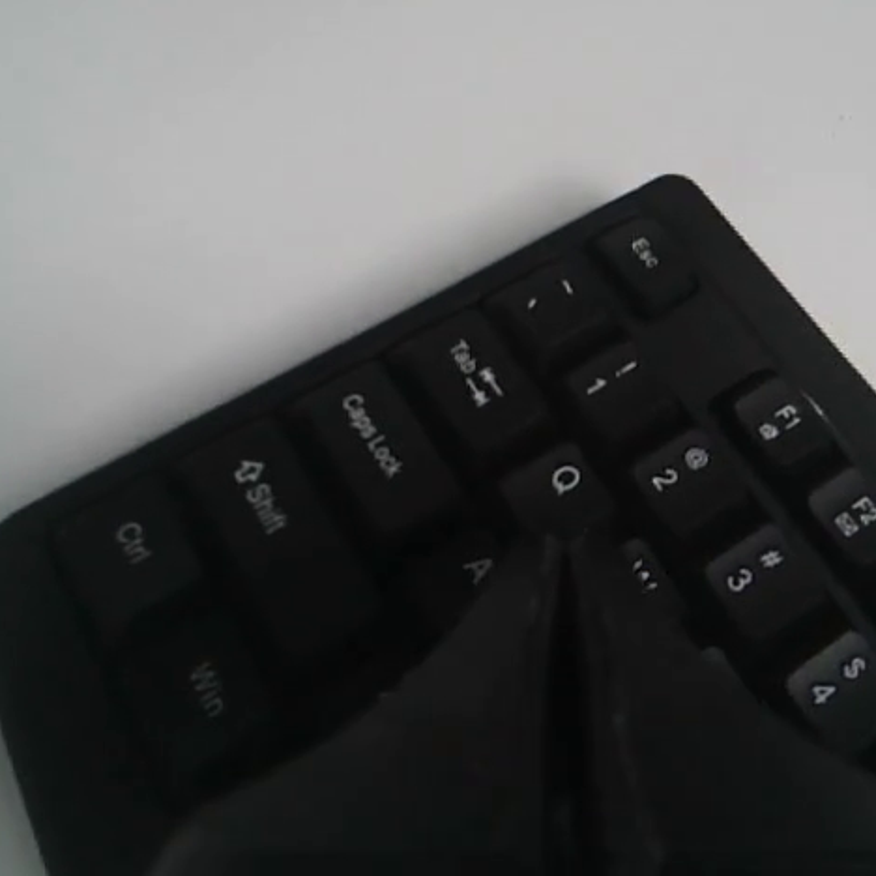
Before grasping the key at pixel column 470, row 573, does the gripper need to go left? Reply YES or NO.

YES

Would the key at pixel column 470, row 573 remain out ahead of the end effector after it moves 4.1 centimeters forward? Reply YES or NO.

NO

